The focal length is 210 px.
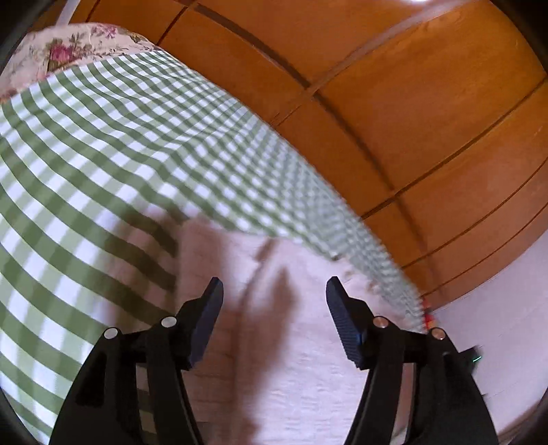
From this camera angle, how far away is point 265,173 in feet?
1.053

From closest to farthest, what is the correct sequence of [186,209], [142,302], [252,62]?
[142,302], [186,209], [252,62]

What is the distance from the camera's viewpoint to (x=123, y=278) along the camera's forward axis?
0.337 feet

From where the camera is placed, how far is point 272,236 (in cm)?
25.4

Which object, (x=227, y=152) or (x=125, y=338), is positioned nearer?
(x=125, y=338)

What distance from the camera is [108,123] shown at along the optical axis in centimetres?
14.8

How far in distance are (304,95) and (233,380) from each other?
520 millimetres

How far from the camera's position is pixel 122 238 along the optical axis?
11.5 cm

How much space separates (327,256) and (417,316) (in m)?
0.671

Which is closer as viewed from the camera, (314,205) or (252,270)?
(252,270)

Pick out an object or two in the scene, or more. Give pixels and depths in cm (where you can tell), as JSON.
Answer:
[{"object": "green-and-white checked bed cover", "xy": [102, 154], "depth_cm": 12.8}, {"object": "floral pillow", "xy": [61, 51]}, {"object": "pants", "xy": [274, 325]}]

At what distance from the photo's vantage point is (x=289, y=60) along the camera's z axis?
35.6 cm

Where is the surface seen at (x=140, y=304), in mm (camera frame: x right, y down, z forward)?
(-83, 47, 107)

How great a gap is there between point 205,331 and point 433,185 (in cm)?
71.2

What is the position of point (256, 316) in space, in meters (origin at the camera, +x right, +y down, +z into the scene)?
(-0.013, 0.068, 0.153)

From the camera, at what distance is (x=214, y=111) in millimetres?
297

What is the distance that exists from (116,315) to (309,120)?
512 mm

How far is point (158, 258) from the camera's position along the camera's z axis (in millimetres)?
133
